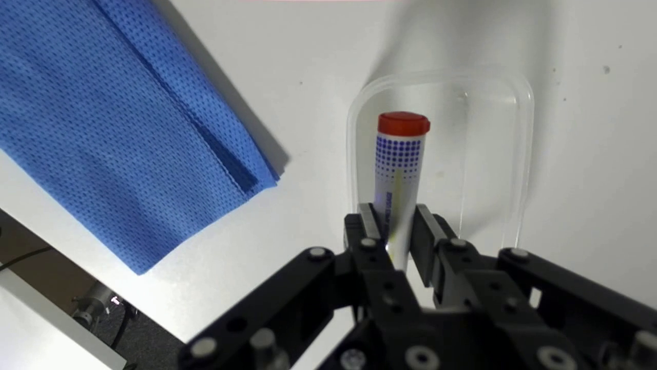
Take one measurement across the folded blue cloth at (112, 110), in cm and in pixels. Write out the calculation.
Physical size ≈ 13.0 cm
Opposite edges: (27, 173), (190, 53)
Apparent size = √((190 - 27)² + (173 - 53)²) = 202 px
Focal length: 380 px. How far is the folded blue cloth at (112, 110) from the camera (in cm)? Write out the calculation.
Distance from the camera = focal length × physical size / apparent size = 380 × 13.0 / 202 = 24.5 cm
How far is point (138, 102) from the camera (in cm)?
23.6
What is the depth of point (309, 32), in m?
0.238
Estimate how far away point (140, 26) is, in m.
0.219
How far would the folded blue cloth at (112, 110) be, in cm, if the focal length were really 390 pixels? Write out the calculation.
Distance from the camera = focal length × physical size / apparent size = 390 × 13.0 / 202 = 25.1 cm
